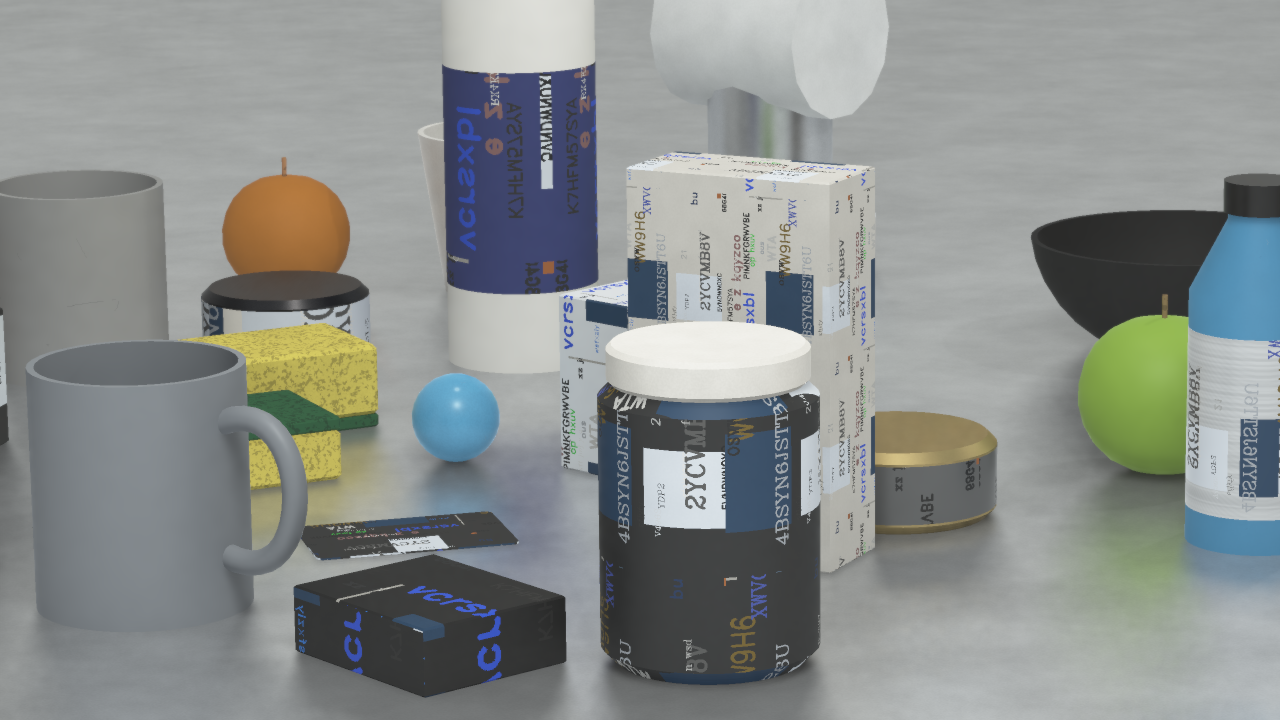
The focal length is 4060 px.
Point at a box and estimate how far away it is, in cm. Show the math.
Location: (430, 624)
Opposite edges: (305, 653), (562, 596)
Size in pixels = √((562 − 305)² + (653 − 596)²) = 263 px
Actual size ≈ 10.2 cm
Distance = focal length × actual size / size in pixels = 4060 × 10.2 / 263 = 157.5 cm
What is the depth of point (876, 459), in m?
1.70
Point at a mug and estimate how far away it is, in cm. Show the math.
Location: (150, 485)
Opposite edges: (31, 490), (305, 478)
Size in pixels = √((305 − 31)² + (490 − 478)²) = 274 px
Actual size ≈ 11.1 cm
Distance = focal length × actual size / size in pixels = 4060 × 11.1 / 274 = 164.5 cm
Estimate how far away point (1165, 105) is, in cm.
281.0
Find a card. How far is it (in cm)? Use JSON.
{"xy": [406, 535], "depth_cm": 170.8}
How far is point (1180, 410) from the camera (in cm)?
176.0
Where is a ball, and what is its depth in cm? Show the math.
Location: (455, 417)
Opposite edges: (456, 373), (456, 461)
Size in pixels = 461 − 373 = 88 px
Actual size ≈ 3.9 cm
Distance = focal length × actual size / size in pixels = 4060 × 3.9 / 88 = 179.9 cm
